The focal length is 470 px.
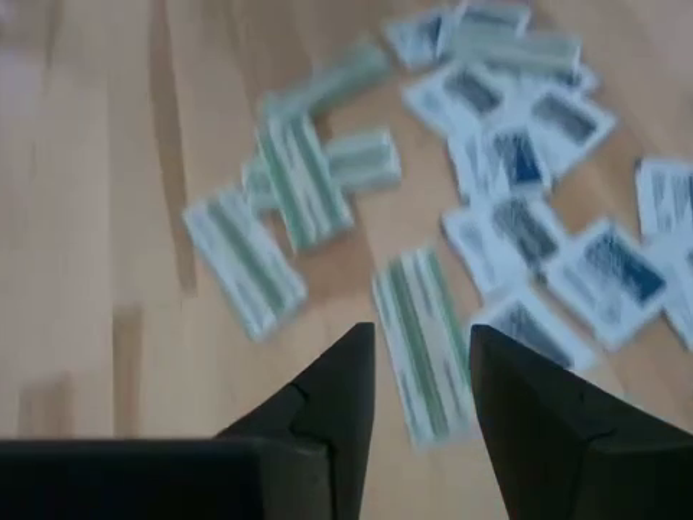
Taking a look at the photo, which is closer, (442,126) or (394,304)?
(394,304)

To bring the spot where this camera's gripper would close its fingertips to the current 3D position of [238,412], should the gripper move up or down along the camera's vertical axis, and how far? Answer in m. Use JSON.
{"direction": "down", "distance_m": 0.050}

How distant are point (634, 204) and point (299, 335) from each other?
0.604 feet

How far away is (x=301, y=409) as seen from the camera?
0.07m

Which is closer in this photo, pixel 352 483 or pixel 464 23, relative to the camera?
pixel 352 483

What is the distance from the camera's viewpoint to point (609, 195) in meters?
0.24

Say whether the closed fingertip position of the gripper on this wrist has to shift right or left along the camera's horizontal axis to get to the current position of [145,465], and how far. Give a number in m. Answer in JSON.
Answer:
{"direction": "left", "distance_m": 0.033}

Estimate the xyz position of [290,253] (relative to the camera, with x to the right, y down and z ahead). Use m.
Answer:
(-0.028, -0.003, 0.247)

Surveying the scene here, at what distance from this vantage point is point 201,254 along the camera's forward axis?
0.834ft

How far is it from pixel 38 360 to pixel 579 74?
0.34 meters

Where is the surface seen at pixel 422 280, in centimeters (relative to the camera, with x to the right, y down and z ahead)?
(3.7, 1.0, 22.9)

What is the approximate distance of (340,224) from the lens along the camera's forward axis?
0.814 feet

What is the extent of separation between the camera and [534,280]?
221 millimetres

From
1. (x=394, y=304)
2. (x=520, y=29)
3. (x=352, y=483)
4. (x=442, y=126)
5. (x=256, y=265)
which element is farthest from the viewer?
(x=520, y=29)

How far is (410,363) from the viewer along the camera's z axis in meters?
0.21

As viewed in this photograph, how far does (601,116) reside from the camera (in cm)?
26.0

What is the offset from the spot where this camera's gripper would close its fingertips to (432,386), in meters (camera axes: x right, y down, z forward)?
(0.020, 0.037, 0.098)

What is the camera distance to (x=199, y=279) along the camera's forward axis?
0.25 metres

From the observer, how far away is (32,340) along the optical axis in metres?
0.24

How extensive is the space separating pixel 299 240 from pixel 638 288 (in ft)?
0.55

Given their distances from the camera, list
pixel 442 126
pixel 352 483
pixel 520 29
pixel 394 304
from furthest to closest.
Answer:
pixel 520 29 → pixel 442 126 → pixel 394 304 → pixel 352 483

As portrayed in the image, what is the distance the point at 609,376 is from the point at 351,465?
170 millimetres

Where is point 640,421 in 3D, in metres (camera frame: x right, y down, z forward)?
(0.040, 0.022, 0.060)

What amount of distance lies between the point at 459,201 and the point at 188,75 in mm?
202

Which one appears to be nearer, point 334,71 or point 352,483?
point 352,483

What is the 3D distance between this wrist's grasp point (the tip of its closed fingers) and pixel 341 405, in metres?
0.04

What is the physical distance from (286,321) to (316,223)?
0.06 meters
